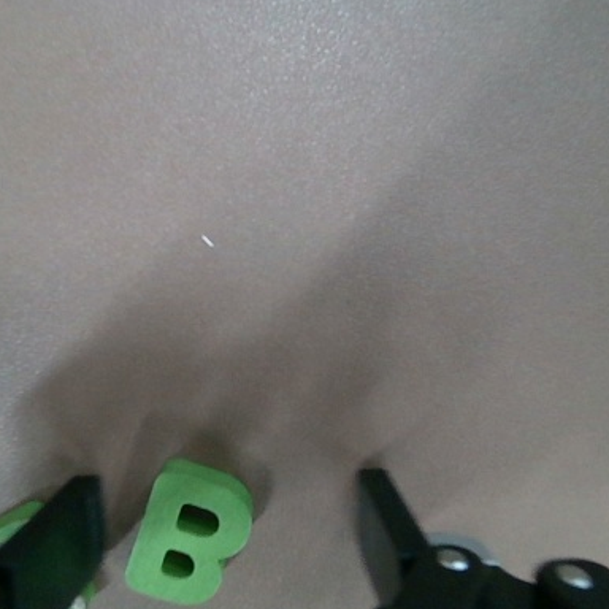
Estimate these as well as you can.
the green letter at (195, 525) real-world length: 3 cm
the green letter at (195, 525) width across: 2 cm
